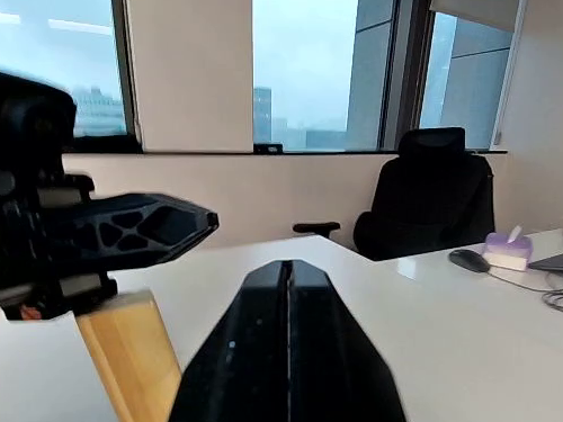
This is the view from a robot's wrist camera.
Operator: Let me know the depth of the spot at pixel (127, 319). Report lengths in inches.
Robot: 6.7
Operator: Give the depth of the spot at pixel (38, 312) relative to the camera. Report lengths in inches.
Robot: 5.9
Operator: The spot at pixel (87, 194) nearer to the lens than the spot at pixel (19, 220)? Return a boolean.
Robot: False
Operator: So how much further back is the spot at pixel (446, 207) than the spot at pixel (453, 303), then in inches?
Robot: 32.5
